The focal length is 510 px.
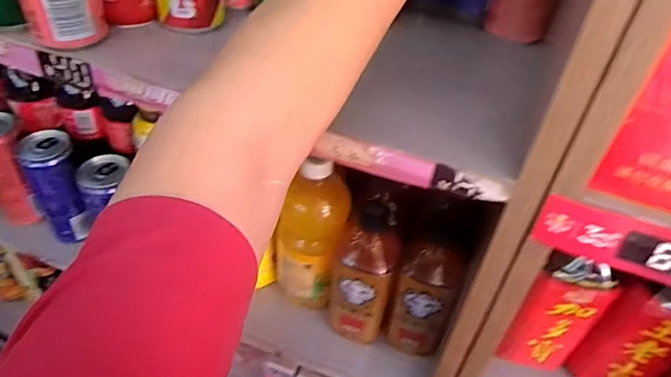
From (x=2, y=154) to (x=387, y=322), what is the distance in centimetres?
50.1

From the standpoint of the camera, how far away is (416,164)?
34.6 cm

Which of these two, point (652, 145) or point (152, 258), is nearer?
point (152, 258)

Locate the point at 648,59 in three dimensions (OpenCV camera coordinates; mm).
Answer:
(155, -64, 254)

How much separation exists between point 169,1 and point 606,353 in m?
0.535

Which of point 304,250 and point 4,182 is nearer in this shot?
point 304,250

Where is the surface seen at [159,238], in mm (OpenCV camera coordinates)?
(-77, 22, 224)

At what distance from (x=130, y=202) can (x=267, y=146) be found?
0.073 meters

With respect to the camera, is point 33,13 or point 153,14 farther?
point 153,14

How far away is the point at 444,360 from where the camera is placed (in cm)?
47.5

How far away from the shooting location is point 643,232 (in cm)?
31.0

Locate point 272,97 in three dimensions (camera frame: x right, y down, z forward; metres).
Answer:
(-0.033, -0.047, 0.264)

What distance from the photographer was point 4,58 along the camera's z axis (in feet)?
1.452

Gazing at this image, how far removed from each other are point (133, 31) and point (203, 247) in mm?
283

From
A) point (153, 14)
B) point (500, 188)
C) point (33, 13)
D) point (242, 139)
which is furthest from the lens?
point (153, 14)

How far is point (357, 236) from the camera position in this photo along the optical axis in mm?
509

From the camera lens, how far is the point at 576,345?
52.7 centimetres

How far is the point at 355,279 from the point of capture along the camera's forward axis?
1.694 ft

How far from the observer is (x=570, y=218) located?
0.324 meters

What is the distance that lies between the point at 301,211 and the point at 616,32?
33.6cm

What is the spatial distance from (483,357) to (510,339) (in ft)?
0.358

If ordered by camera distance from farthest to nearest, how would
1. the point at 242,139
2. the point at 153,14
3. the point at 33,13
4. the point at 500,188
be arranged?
the point at 153,14 → the point at 33,13 → the point at 500,188 → the point at 242,139

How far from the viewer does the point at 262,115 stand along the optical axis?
0.262 m
